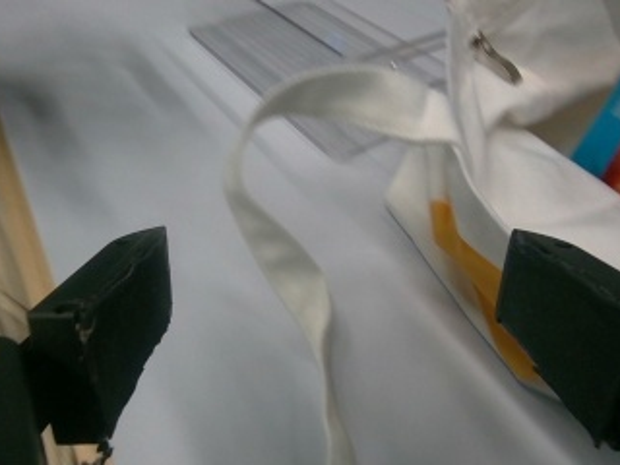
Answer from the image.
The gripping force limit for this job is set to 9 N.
(1) How far into the scene is the spot at pixel (202, 206), counting from the camera? In centimeters, please. Round it. Digits only.
Solution: 27
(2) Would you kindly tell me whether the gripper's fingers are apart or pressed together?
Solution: The gripper's fingers are apart.
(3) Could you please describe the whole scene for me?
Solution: A white fabric bag with a long strap and an orange-yellow marking lies on a pale surface, with something blue and red showing at the right edge. Dark gripper fingers appear on both sides, and a clear, flat, ridged object sits in the background. Part of something wooden is visible along the left edge.
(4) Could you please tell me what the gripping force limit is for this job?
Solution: 9 N
(5) Depth to the bag @ (541, 192), please. In centimeters, please. Round it. Digits only.
Solution: 20
